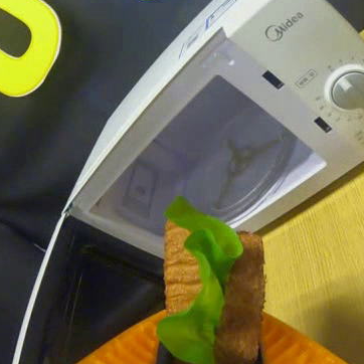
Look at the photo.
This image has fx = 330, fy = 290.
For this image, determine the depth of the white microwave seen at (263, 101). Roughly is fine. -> 30 centimeters
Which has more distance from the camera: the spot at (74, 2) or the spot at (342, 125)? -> the spot at (74, 2)
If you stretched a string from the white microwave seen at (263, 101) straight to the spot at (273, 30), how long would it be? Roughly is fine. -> 9 centimeters
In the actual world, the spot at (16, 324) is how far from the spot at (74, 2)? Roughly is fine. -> 121 centimeters
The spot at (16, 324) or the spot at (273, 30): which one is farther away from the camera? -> the spot at (16, 324)
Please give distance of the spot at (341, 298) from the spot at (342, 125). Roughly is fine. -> 19 centimeters
